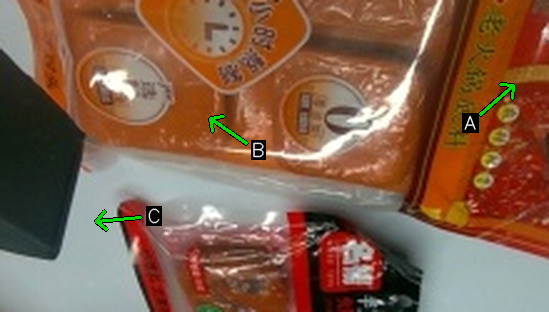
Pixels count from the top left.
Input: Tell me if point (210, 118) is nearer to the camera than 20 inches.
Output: yep
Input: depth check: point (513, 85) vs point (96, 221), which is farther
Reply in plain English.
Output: Point (96, 221) is more distant.
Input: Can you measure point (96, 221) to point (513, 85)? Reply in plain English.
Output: Approximately 8.8 inches.
